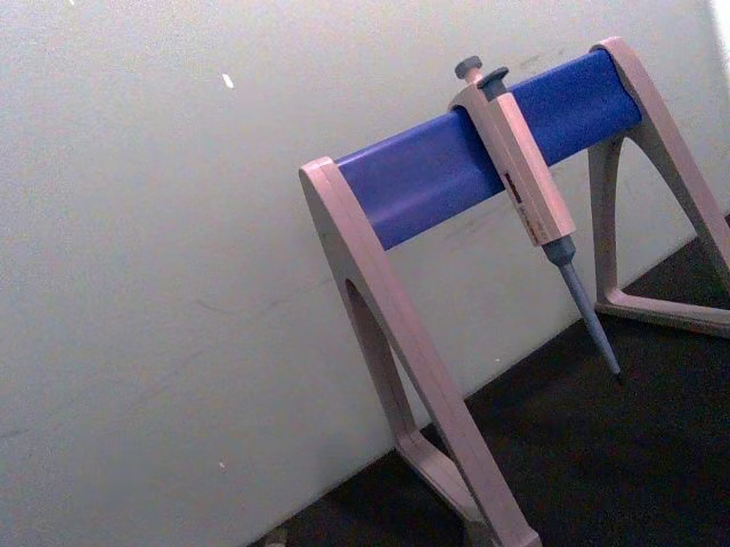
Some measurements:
Checking: how far is the surface at [317, 448] from my camera right now? -> The z-distance from the camera to the surface at [317, 448] is 40.8 cm.
Depth estimate for the surface at [334, 17], please. -> In camera coordinates, the surface at [334, 17] has a depth of 36.5 cm.
Which has more distance from the camera: the surface at [639, 27] or the surface at [692, 333]? -> For the surface at [692, 333] versus the surface at [639, 27], the deeper object is the surface at [639, 27].
Estimate depth: the surface at [193, 82]. -> The surface at [193, 82] is at a depth of 33.8 cm.
Which is the closer of the two, the surface at [163, 215] or the surface at [524, 299]? -> When the surface at [163, 215] and the surface at [524, 299] are compared by distance to the camera, the closer is the surface at [163, 215].
